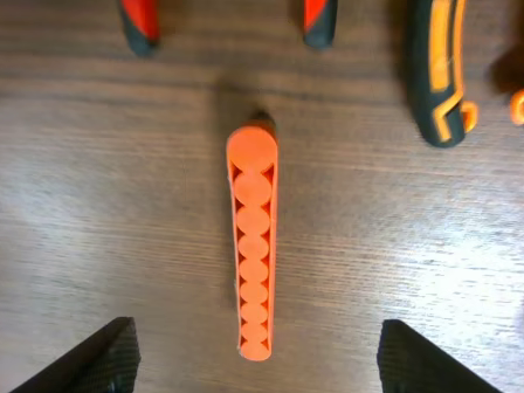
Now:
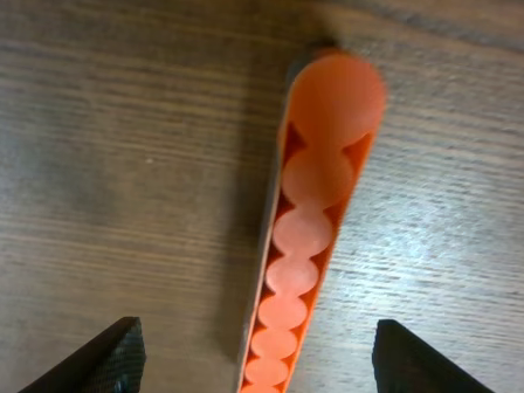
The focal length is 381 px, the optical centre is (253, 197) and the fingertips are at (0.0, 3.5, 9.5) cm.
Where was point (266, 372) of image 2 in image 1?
[253, 313]
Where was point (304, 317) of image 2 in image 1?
[267, 274]
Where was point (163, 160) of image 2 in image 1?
[184, 186]
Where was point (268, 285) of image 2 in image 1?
[240, 254]
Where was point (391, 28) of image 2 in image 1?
[294, 101]
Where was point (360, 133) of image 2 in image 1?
[268, 163]
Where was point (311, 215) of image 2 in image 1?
[253, 210]
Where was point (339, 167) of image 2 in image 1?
[261, 182]
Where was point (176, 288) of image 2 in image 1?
[201, 264]
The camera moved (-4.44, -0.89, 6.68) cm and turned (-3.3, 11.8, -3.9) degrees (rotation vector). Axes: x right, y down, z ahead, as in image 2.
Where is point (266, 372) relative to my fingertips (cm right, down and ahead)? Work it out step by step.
Same point in image 1: (253, 313)
Lens distortion: small
With the camera's turn undone = (253, 313) rotated by (3.3, -11.8, 3.9) degrees = (167, 289)
Disparity in x = 167 - 266 = -99 px
Pixels from centre = 167 - 253 = -86 px
Depth = (focal length × move right - pixels from centre × move ahead) / disparity = (381 × (-4.44) - (-86) × 6.68) / (-99) = (-1691.64 - (-574.48)) / (-99) = -1117.16 / (-99) = 11.3 cm
Right of the camera = (x - centre x) × depth / focal length = (266 - 253) × 11.3 / 381 = 0.4 cm
Down from the camera = (y - centre y) × depth / focal length = (372 - 197) × 11.3 / 381 = 5.2 cm
From the fingertips = (right, down, depth) - fingertips = (0.4, 5.2, 11.3) - (0.0, 3.5, 9.5) = (0.4, 1.7, 1.8) cm
Between the fingers? no
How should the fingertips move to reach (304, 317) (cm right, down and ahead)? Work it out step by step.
Same point in image 1: (267, 274)
Lens distortion: small
With the camera's turn undone = (267, 274) rotated by (3.3, -11.8, 3.9) degrees = (184, 250)
Disparity in x = 184 - 304 = -120 px
Pixels from centre = 184 - 253 = -69 px
Depth = (focal length × move right - pixels from centre × move ahead) / disparity = (381 × (-4.44) - (-69) × 6.68) / (-120) = (-1691.64 - (-460.92)) / (-120) = -1230.72 / (-120) = 10.3 cm
Right of the camera = (x - centre x) × depth / focal length = (304 - 253) × 10.3 / 381 = 1.4 cm
Down from the camera = (y - centre y) × depth / focal length = (317 - 197) × 10.3 / 381 = 3.2 cm
From the fingertips = (right, down, depth) - fingertips = (1.4, 3.2, 10.3) - (0.0, 3.5, 9.5) = (1.4, -0.3, 0.8) cm
Between the fingers? maybe
